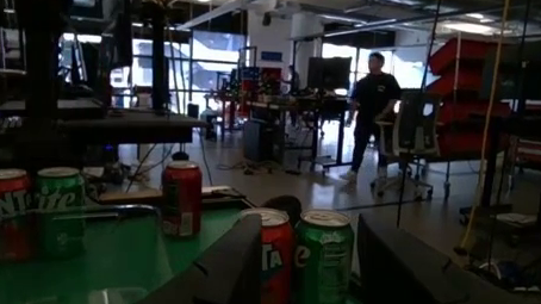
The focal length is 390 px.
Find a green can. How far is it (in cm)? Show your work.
Location: (323, 231)
Opposite edges: (294, 268), (349, 270)
Apparent size = √((349 - 294)² + (270 - 268)²) = 55 px
Physical size ≈ 5.8 cm
Depth = focal length × physical size / apparent size = 390 × 5.8 / 55 = 41.1 cm
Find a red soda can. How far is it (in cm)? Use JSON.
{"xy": [5, 184], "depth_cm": 50.0}
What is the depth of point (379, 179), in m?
4.362
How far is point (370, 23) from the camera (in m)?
5.434
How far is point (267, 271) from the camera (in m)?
0.394
